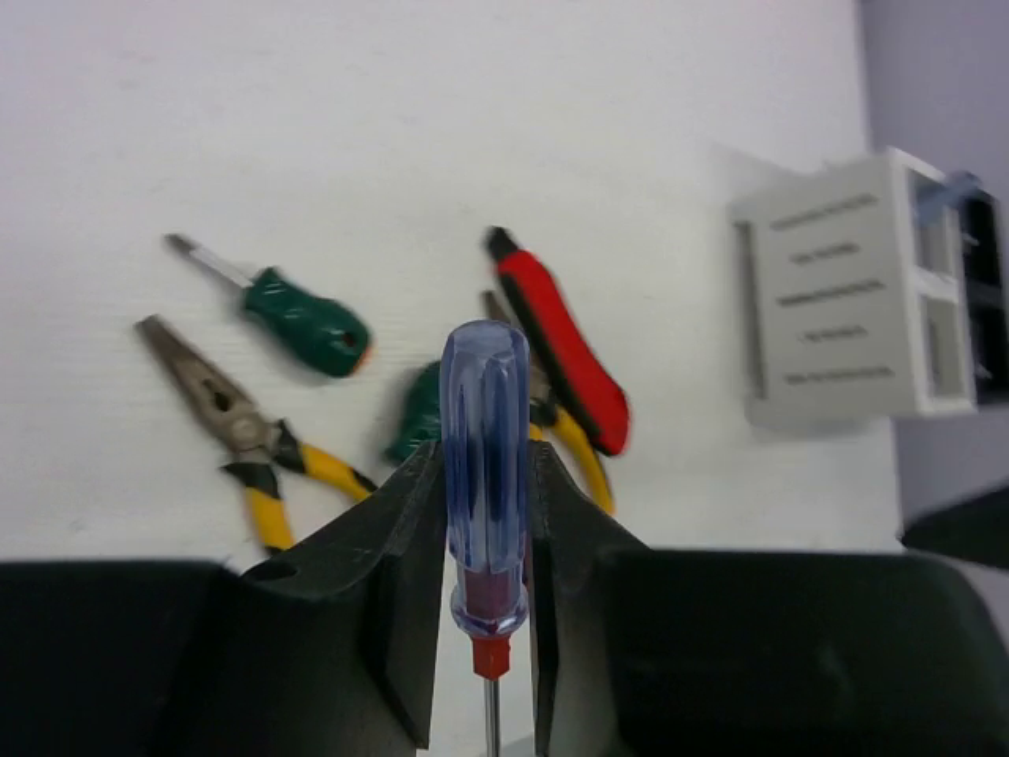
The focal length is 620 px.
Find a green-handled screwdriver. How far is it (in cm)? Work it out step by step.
Location: (327, 338)
Edges: (165, 239), (364, 359)
Size in the image = √((364 - 165)² + (359 - 239)²) = 232 px
Physical size ≈ 9.9 cm
Distance = focal length × physical size / size in the image = 620 × 9.9 / 232 = 26.5 cm
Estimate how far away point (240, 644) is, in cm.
4.7
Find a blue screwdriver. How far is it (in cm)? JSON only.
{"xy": [484, 361], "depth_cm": 12.6}
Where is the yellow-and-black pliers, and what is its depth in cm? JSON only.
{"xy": [260, 442], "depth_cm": 26.9}
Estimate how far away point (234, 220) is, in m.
0.282
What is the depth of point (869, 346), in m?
0.433
